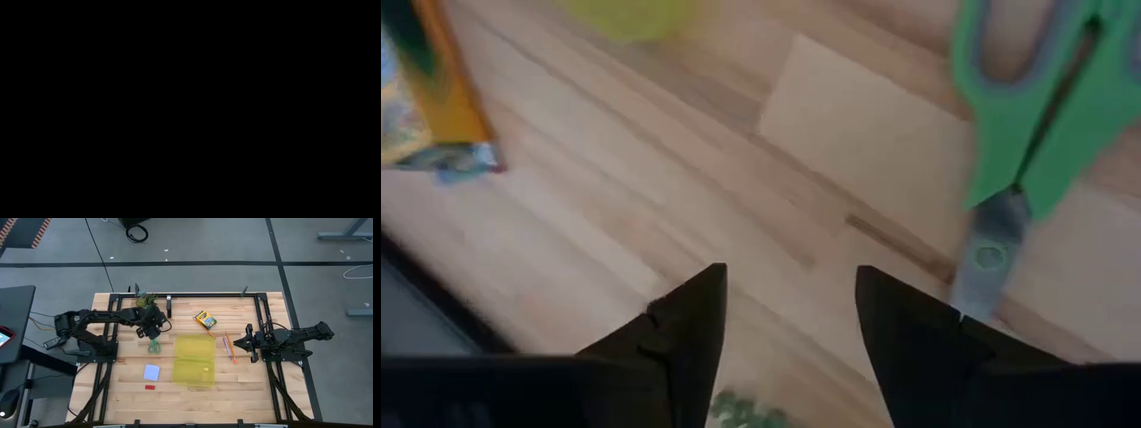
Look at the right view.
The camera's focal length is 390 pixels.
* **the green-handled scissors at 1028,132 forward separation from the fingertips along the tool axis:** 0.020 meters
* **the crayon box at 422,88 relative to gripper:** 0.202 meters left; 0.051 meters up; 0.128 meters forward
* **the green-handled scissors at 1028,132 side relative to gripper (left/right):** right
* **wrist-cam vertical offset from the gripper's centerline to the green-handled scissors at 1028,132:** 0.040 meters up
